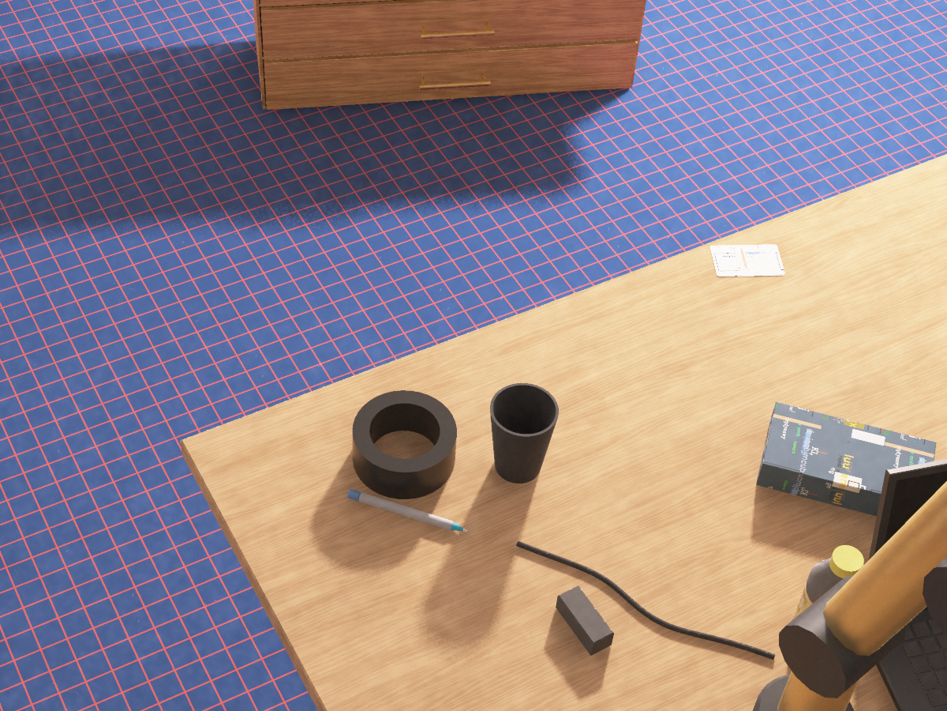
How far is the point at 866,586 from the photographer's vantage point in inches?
50.95

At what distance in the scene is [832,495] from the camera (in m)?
1.714

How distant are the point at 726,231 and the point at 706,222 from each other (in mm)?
44

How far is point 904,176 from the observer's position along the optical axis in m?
2.089

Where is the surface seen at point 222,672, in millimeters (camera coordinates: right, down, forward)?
(-383, 485, 2418)

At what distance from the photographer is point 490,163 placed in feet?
10.549

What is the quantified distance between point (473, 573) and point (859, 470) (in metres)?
0.434

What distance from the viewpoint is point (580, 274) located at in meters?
3.019

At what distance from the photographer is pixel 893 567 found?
4.108ft

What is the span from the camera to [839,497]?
1.713 m

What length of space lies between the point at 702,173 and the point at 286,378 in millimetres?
992

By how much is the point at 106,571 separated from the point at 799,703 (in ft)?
4.564

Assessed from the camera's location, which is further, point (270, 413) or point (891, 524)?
point (270, 413)

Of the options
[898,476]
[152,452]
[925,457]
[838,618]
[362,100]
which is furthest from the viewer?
[362,100]

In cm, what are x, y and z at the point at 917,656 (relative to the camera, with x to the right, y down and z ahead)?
(44.7, 30.2, 159.1)

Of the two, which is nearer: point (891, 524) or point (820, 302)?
point (891, 524)

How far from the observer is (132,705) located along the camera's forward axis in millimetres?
2373
